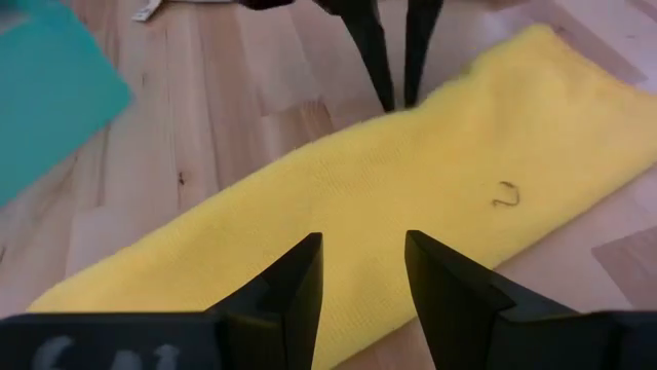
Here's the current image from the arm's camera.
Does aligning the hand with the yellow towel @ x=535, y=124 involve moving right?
Yes
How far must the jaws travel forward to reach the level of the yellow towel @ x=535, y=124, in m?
0.072
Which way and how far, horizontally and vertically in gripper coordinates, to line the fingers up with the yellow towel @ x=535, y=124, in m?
right 0.093, up 0.028
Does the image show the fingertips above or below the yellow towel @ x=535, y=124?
Below
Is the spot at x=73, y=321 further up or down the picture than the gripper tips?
Down
